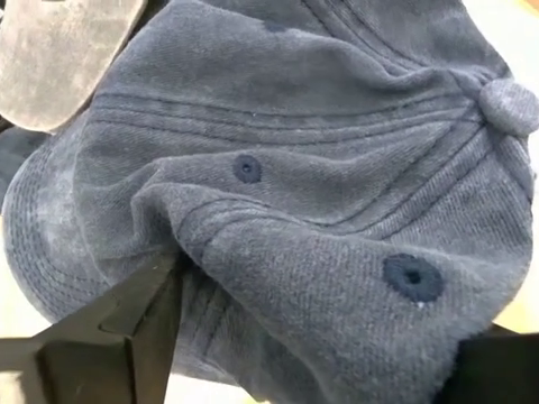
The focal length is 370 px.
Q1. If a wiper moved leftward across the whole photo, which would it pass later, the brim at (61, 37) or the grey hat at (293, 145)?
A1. The brim.

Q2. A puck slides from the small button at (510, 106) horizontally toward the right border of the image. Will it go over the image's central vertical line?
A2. No.

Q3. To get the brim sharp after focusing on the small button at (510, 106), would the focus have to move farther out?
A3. Yes.

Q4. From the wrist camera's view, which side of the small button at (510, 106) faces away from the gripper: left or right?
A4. Right.

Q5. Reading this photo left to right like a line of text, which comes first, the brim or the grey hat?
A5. The brim.

